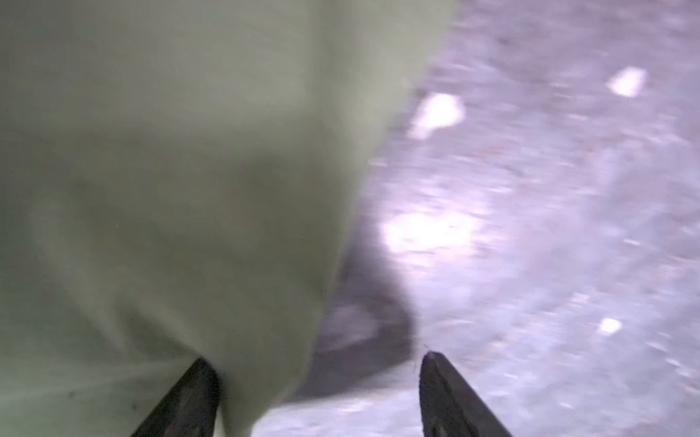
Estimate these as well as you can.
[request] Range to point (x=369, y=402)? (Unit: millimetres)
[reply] 113 millimetres
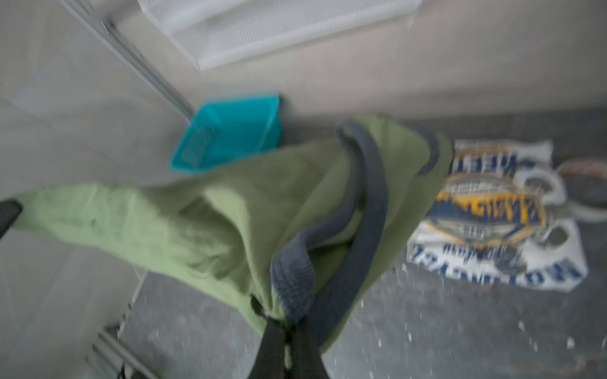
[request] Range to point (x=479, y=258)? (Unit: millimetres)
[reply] 326 millimetres
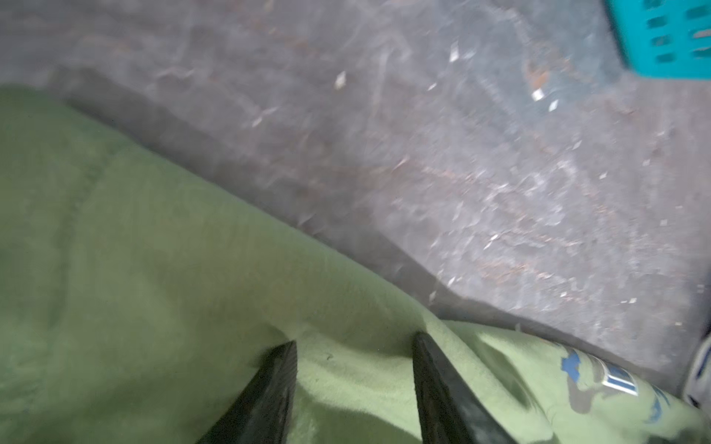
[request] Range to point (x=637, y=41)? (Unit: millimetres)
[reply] 137 millimetres
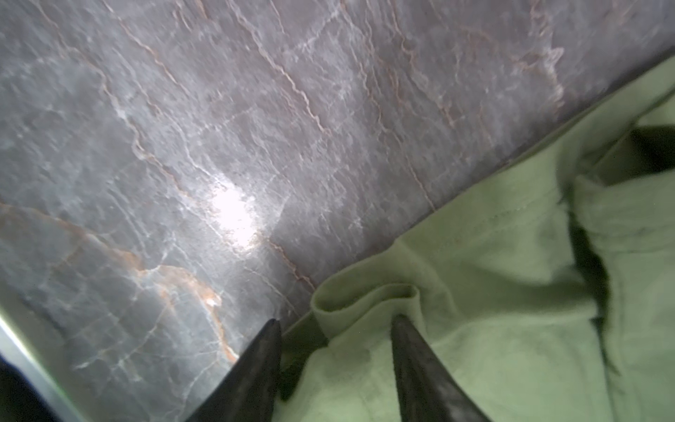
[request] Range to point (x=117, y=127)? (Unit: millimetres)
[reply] 85 millimetres
